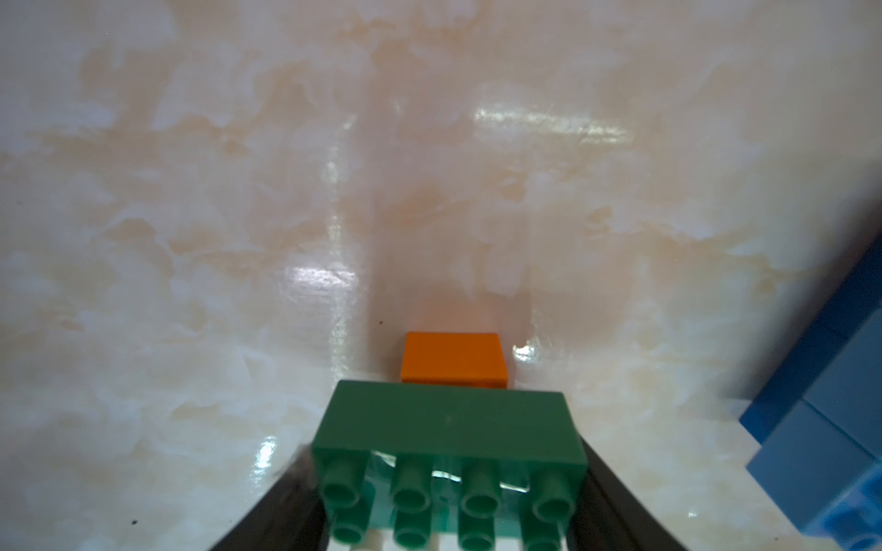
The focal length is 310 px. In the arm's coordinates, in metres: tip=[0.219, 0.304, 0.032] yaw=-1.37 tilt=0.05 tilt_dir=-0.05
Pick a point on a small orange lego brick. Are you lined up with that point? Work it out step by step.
Small orange lego brick: at (445, 358)
Spot straight below the gripper: (443, 444)
Gap right in the picture ~ 0.001 m
Gap up in the picture ~ 0.023 m
Picture right, in the arm's axes = (cos(yaw), sin(yaw)) = (cos(-1.37), sin(-1.37)) = (0.199, -0.980)
Picture up, in the arm's axes = (-sin(yaw), cos(yaw)) = (0.980, 0.199)
Move = gap right * picture right + gap up * picture up = 0.001 * (0.199, -0.980) + 0.023 * (0.980, 0.199) = (0.023, 0.004) m
Target = tip + move = (0.219, 0.304) + (0.023, 0.004) = (0.242, 0.308) m
Length of the move = sqrt(0.023**2 + 0.004**2) = 0.023 m
Lined up (within 0.02 m)? 0.023 >= 0.02, so no
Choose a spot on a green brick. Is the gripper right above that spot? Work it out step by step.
Green brick: at (476, 454)
Spot straight below the gripper: (443, 444)
Gap right in the picture ~ 0.007 m
Gap up in the picture ~ 0.024 m (as if seen from straight overhead; perspective puts the point's pixel below the landing spot)
Picture right, in the arm's axes = (cos(yaw), sin(yaw)) = (cos(-1.37), sin(-1.37)) = (0.199, -0.980)
Picture up, in the arm's axes = (-sin(yaw), cos(yaw)) = (0.980, 0.199)
Move = gap right * picture right + gap up * picture up = 0.007 * (0.199, -0.980) + 0.024 * (0.980, 0.199) = (0.025, -0.002) m
Target = tip + move = (0.219, 0.304) + (0.025, -0.002) = (0.244, 0.302) m
Length of the move = sqrt(0.025**2 + (-0.002)**2) = 0.025 m
Lined up (within 0.02 m)? 0.025 >= 0.02, so no
